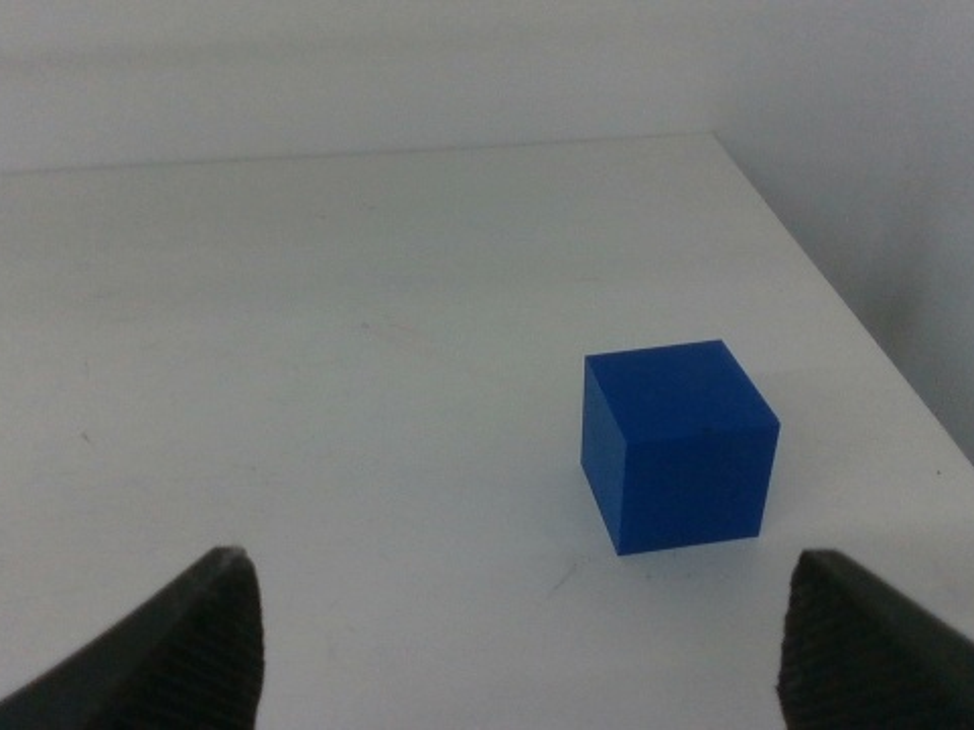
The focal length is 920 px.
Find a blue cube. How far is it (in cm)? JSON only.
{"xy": [682, 424], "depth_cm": 29.2}
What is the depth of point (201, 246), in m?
0.514
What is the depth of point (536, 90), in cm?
61.6
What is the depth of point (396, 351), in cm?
42.2
